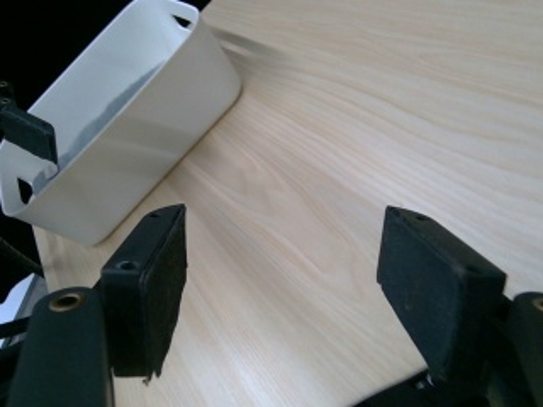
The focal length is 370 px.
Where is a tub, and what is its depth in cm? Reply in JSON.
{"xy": [134, 128], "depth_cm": 34.8}
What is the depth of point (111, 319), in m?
0.07
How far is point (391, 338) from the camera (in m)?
0.22
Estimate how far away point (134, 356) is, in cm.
7.0
